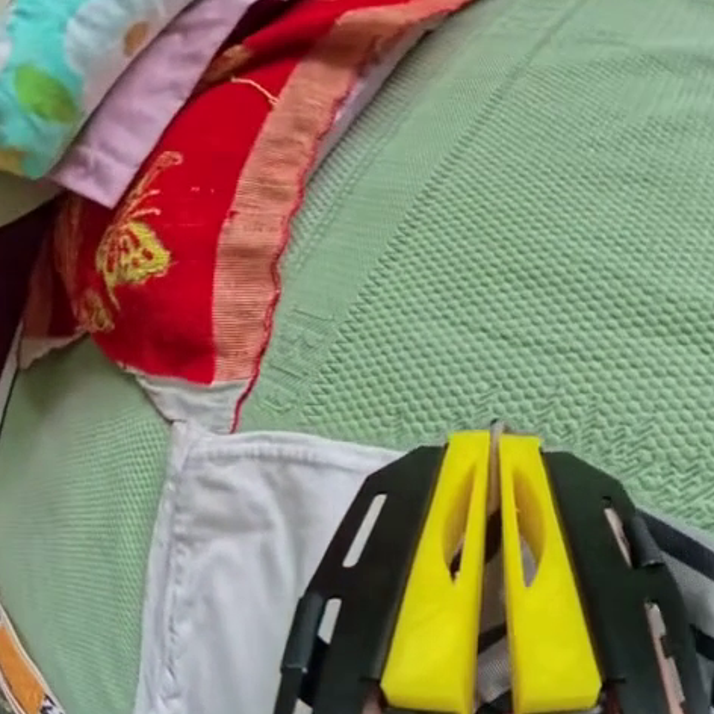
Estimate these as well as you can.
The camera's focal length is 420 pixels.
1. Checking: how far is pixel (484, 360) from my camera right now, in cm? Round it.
I'd estimate 23 cm.
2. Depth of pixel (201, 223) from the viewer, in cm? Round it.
Its depth is about 32 cm.
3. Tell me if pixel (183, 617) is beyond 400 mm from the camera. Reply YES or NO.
NO
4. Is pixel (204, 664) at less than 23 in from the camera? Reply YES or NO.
YES
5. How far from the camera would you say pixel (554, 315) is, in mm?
It's roughly 215 mm from the lens.
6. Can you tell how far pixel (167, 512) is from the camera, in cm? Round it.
I'd estimate 29 cm.
